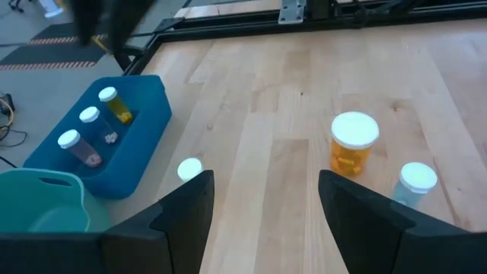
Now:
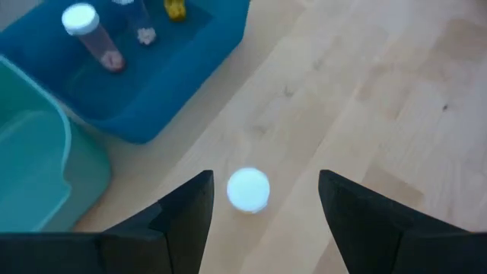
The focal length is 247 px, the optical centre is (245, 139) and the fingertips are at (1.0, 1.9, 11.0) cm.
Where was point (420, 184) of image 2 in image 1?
[305, 136]
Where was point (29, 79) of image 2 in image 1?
[48, 170]
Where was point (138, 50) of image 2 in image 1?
[108, 149]
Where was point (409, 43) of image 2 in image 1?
[269, 73]
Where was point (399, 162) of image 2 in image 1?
[288, 131]
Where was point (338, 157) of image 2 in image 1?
[253, 145]
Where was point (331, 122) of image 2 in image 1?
[241, 129]
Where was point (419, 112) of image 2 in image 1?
[289, 102]
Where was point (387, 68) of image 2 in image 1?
[261, 89]
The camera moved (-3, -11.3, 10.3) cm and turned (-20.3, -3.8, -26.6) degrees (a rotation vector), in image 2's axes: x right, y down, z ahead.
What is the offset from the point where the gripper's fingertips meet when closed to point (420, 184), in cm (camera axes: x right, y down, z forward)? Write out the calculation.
Same point in image 1: (305, 136)
Lens distortion: small
Corrected for the turn = (305, 136) rotated by (20.3, 3.8, 26.6) degrees = (341, 81)
Disparity in y = 81 - 184 = -103 px
Pixels from centre = 81 - 139 = -58 px
Depth = (focal length * move down - pixels from centre * move ahead) / disparity = (247 * (-11.3) - (-58) * 10.3) / (-103) = (-2791.1 - (-597.4)) / (-103) = -2193.7 / (-103) = 21.3 cm
Right of the camera ~ 15.3 cm
Down from the camera ~ 4.0 cm
From the fingertips = (right, down, depth) - fingertips = (15.3, 4.0, 21.3) - (1.0, 1.9, 11.0) = (14.3, 2.1, 10.3) cm
Is that point where the fingertips would close? no
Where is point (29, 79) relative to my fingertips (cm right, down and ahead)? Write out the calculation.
Same point in image 1: (48, 170)
Lens distortion: small
Corrected for the turn = (48, 170) rotated by (20.3, 3.8, 26.6) degrees = (86, -7)
Disparity in y = -7 - 79 = -86 px
Pixels from centre = -7 - 139 = -146 px
Depth = (focal length * move down - pixels from centre * move ahead) / disparity = (247 * (-11.3) - (-146) * 10.3) / (-86) = (-2791.1 - (-1503.8)) / (-86) = -1287.3 / (-86) = 15.0 cm
Right of the camera ~ -13.3 cm
Down from the camera ~ -3.7 cm
From the fingertips = (right, down, depth) - fingertips = (-13.3, -3.7, 15.0) - (1.0, 1.9, 11.0) = (-14.3, -5.6, 4.0) cm
Is that point where the fingertips would close? no
